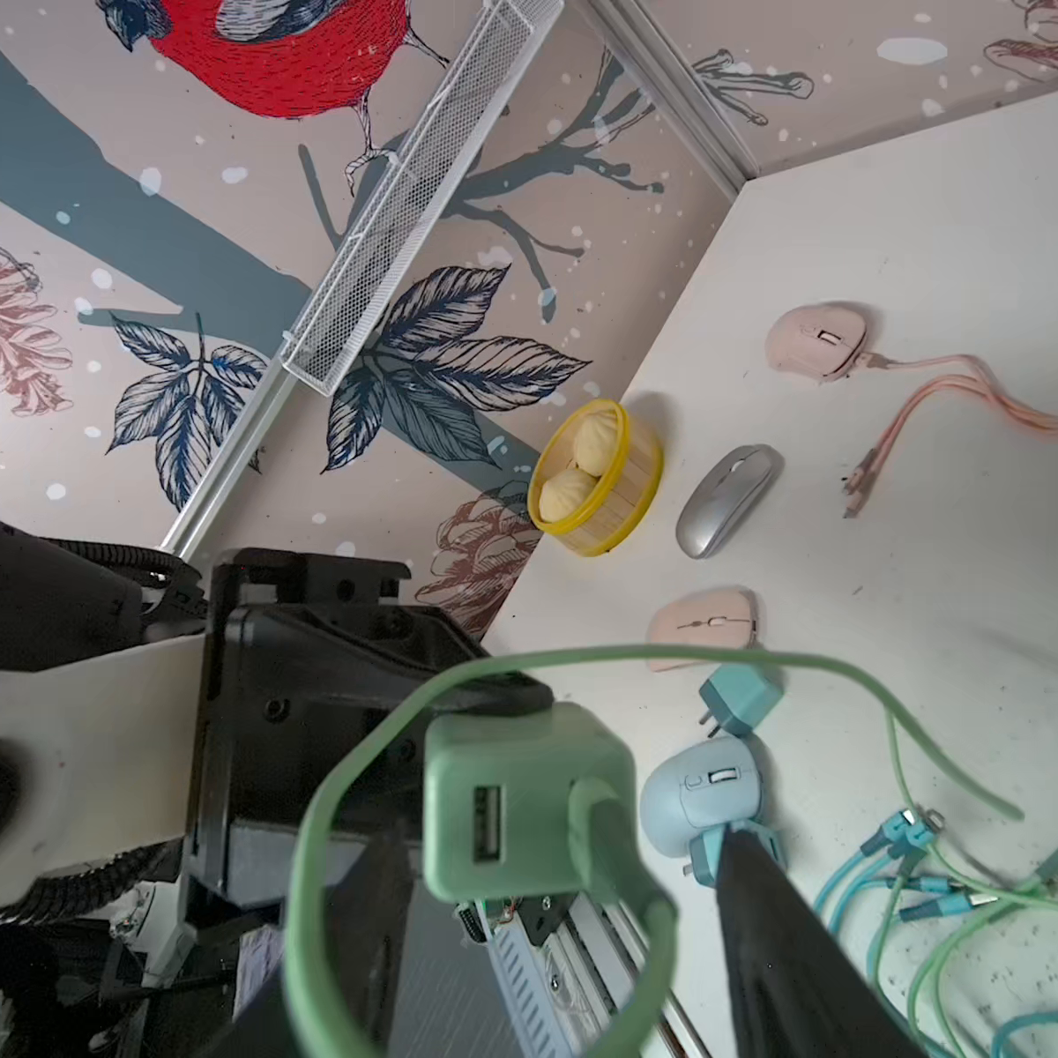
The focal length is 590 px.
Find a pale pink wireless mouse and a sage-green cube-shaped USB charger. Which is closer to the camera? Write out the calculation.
Pale pink wireless mouse: pixel (815, 339), depth ~ 52.1 cm
Sage-green cube-shaped USB charger: pixel (504, 765), depth ~ 10.9 cm
Compare the depths: 10.9 < 52.1
Answer: sage-green cube-shaped USB charger
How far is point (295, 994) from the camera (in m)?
0.063
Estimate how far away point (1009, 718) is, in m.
0.327
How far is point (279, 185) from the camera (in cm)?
63.4
